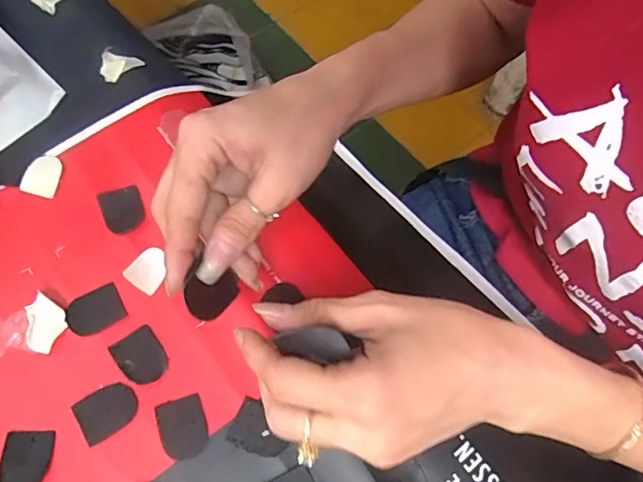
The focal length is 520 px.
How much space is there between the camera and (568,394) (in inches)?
9.40

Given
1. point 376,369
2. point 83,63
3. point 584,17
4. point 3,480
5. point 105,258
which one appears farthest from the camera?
point 83,63

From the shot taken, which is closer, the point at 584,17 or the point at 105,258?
the point at 584,17

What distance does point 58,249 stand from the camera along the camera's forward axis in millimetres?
340

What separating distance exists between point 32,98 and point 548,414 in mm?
394

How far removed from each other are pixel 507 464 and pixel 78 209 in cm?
31.9

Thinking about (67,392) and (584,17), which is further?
(67,392)

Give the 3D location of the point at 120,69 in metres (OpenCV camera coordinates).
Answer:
(-0.156, -0.133, 0.400)

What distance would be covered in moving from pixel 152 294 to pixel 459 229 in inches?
10.08

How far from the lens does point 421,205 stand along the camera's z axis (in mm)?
487

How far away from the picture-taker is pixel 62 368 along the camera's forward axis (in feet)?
1.009

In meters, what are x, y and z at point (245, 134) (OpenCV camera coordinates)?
(-0.037, -0.052, 0.254)

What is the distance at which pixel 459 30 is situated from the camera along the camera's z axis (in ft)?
1.178

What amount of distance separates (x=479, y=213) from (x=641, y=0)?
0.760 ft

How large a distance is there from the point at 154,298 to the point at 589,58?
272 millimetres

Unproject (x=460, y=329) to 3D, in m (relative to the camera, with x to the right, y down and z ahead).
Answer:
(0.062, 0.039, 0.230)

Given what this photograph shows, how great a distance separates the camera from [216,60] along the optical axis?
1013 millimetres

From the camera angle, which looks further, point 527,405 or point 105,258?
point 105,258

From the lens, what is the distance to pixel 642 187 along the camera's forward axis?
242 millimetres

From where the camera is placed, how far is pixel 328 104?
0.268 metres

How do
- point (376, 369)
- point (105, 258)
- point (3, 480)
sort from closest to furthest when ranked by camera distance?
point (376, 369)
point (3, 480)
point (105, 258)

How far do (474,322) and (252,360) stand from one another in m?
0.102

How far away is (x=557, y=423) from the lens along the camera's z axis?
9.56 inches
